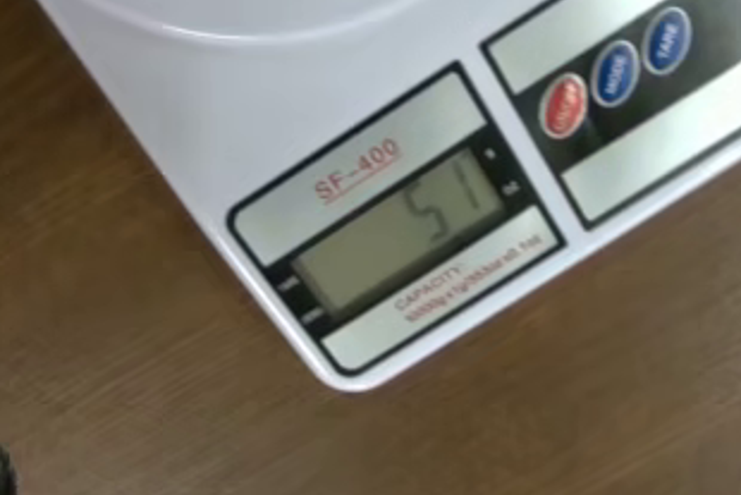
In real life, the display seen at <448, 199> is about 52 millimeters long.
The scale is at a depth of 185 millimeters.
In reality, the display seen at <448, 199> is 18 millimeters wide.
